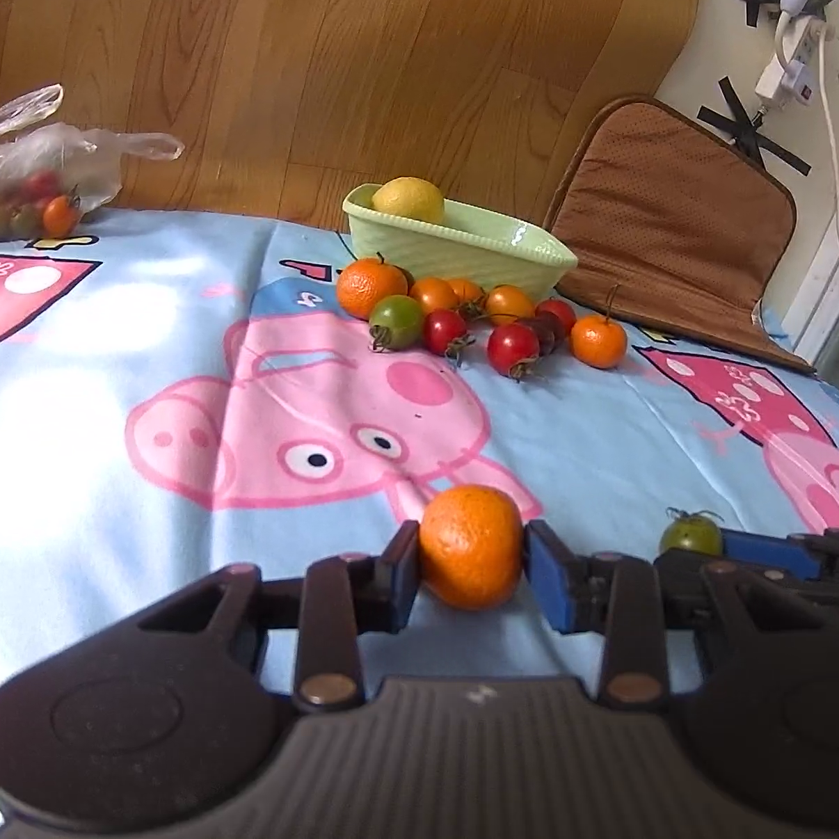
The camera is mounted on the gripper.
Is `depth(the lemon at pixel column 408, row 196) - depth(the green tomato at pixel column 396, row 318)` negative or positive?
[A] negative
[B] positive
B
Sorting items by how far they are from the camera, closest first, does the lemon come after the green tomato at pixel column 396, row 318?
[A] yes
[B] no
A
